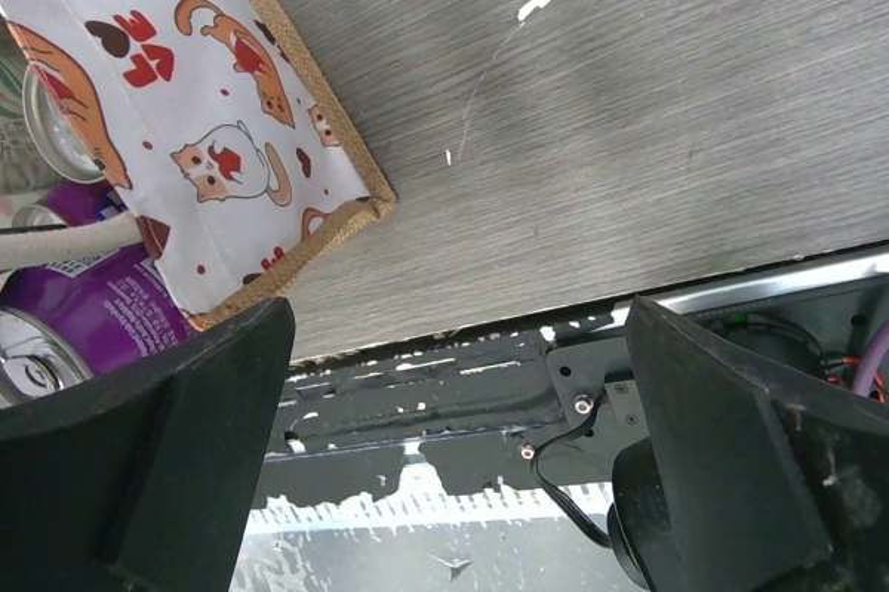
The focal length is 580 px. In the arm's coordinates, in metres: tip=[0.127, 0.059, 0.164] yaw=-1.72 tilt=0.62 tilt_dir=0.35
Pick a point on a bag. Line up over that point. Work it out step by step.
Bag: at (140, 8)
Going straight down, the gripper lands at: (565, 180)
Error right in the image ≈ -0.153 m
Error up in the image ≈ 0.078 m
Image right, in the arm's axes = (cos(yaw), sin(yaw)) = (cos(-1.72), sin(-1.72)) = (-0.149, -0.989)
Image up, in the arm's axes = (-sin(yaw), cos(yaw)) = (0.989, -0.149)
Move = error right × image right + error up × image up = -0.153 × (-0.149, -0.989) + 0.078 × (0.989, -0.149) = (0.100, 0.140) m
Target = tip + move = (0.127, 0.059) + (0.100, 0.140) = (0.227, 0.199) m
Distance to move = √(0.100² + 0.140²) = 0.172 m
Lined up already (within 0.02 m)? 0.172 ≥ 0.02, so no
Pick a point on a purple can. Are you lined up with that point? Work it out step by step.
Purple can: at (104, 310)
Going straight down, the gripper lands at: (565, 180)
Error right in the image ≈ -0.123 m
Error up in the image ≈ -0.017 m
Image right, in the arm's axes = (cos(yaw), sin(yaw)) = (cos(-1.72), sin(-1.72)) = (-0.149, -0.989)
Image up, in the arm's axes = (-sin(yaw), cos(yaw)) = (0.989, -0.149)
Move = error right × image right + error up × image up = -0.123 × (-0.149, -0.989) + (-0.017) × (0.989, -0.149) = (0.002, 0.124) m
Target = tip + move = (0.127, 0.059) + (0.002, 0.124) = (0.129, 0.183) m
Distance to move = √(0.002² + 0.124²) = 0.124 m
Lined up (within 0.02 m)? 0.124 ≥ 0.02, so no
